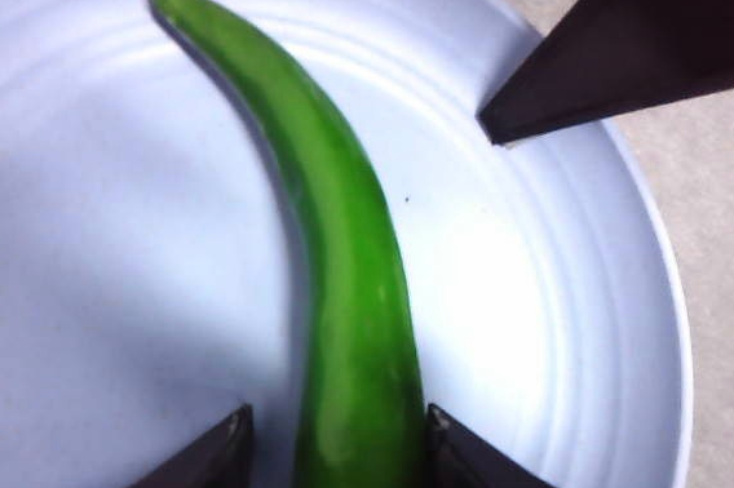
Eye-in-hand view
Would the gripper still be short of the plate located at column 71, row 256 after advancing 45 mm in the direction it points?
no
How far to the side of the end effector does the plate located at column 71, row 256 lie (mm)? No need to be exact.
66 left
Is the pepper located at column 357, row 331 inside 40 mm of the manipulator's finger tips?
yes
